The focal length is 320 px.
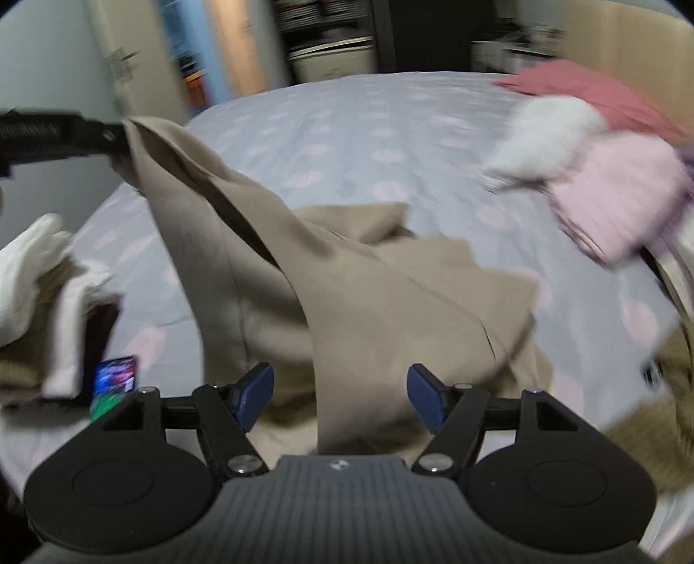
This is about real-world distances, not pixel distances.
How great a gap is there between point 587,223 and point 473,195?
190 millimetres

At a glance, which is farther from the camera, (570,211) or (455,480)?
(570,211)

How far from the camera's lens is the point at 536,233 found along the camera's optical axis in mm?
389

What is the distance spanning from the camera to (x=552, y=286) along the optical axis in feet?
1.071

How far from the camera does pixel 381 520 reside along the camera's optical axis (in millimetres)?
41

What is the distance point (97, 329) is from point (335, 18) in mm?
2454

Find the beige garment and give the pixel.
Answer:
(347, 278)

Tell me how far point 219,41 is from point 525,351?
3762 mm

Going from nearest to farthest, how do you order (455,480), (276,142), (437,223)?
(455,480)
(437,223)
(276,142)

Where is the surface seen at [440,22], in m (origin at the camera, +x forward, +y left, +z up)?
(1.531, -0.644, 1.807)

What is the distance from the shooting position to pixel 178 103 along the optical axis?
195.2 cm

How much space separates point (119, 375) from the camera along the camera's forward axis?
31.8 centimetres

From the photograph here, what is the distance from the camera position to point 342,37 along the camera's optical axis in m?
1.814

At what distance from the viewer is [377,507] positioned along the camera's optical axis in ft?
0.143

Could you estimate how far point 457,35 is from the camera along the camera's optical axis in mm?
1571

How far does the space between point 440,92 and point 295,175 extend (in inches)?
27.53

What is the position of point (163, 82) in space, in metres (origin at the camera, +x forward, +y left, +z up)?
(1.703, 1.313, 1.524)

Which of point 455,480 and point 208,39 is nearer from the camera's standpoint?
point 455,480
